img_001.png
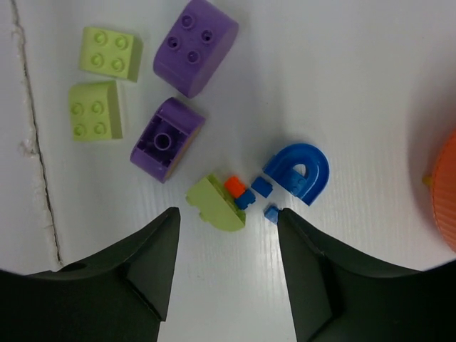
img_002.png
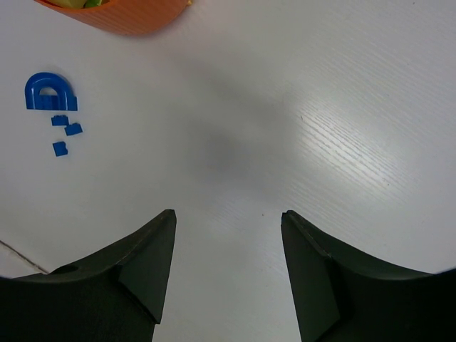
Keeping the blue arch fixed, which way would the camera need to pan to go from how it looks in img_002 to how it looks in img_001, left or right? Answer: left
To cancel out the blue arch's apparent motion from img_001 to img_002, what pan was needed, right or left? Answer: left
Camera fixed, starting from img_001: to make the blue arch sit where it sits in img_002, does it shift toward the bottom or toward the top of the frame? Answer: toward the top
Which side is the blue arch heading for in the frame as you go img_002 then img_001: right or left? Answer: right
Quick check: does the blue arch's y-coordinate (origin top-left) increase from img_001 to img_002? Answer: no
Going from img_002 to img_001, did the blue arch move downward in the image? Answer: yes
